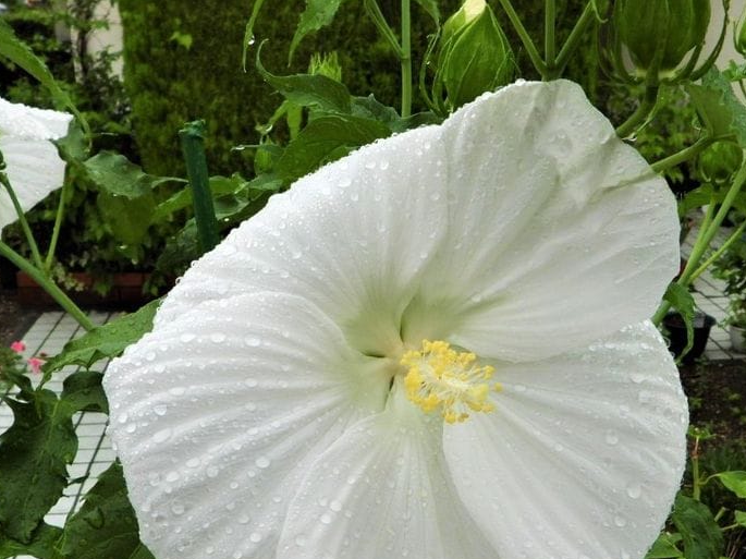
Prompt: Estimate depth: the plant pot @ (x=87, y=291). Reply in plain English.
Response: The distance from the camera to the plant pot @ (x=87, y=291) is 456.2cm.

